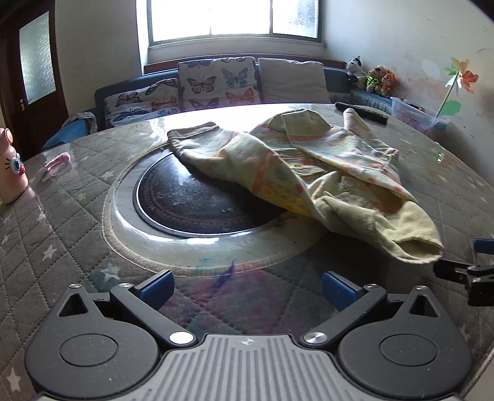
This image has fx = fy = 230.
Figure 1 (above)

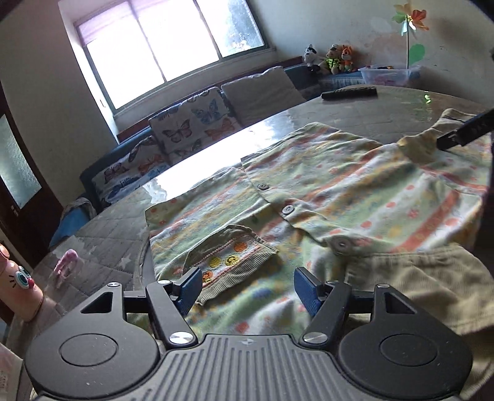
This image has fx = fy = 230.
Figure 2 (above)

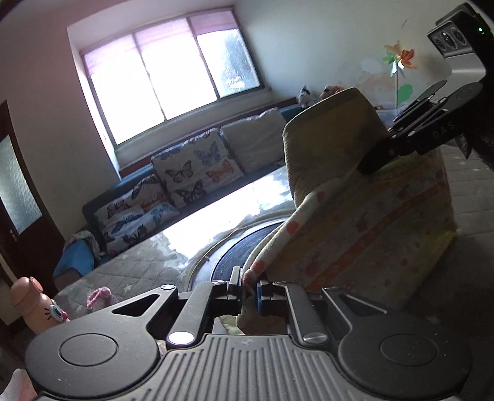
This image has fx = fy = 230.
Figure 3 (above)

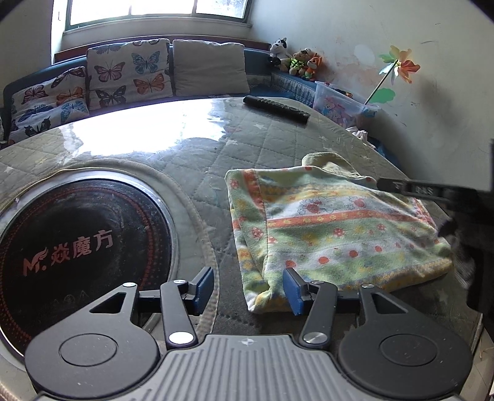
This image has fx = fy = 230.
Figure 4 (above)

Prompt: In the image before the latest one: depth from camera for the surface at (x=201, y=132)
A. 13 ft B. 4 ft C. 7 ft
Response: C

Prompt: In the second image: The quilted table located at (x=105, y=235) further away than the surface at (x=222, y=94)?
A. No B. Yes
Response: A

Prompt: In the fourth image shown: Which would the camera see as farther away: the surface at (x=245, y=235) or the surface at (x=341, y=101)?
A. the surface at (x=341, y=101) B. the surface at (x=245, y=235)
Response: A

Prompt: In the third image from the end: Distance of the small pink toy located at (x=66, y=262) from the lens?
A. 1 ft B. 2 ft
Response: A

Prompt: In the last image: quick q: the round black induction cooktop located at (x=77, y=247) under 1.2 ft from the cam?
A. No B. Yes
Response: B

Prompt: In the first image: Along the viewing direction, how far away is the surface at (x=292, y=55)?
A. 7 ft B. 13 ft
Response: A

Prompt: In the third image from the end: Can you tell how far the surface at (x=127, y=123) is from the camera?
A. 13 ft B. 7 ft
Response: B

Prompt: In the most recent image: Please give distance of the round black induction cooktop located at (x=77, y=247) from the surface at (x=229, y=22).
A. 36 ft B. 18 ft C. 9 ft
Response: C

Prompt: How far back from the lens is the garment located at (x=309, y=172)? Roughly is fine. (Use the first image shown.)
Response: 1 ft.

